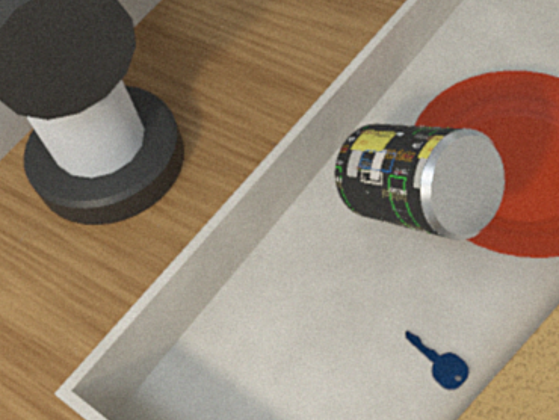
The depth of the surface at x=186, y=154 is 63.0 cm.
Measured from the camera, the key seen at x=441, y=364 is 49.4 cm away.
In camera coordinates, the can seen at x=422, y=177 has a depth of 43.9 cm.
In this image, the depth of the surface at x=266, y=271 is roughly 55.5 cm.
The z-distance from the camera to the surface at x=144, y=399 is 51.3 cm.
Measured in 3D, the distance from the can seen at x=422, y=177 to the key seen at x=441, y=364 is 14.3 cm.
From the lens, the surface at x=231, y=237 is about 52.5 cm away.
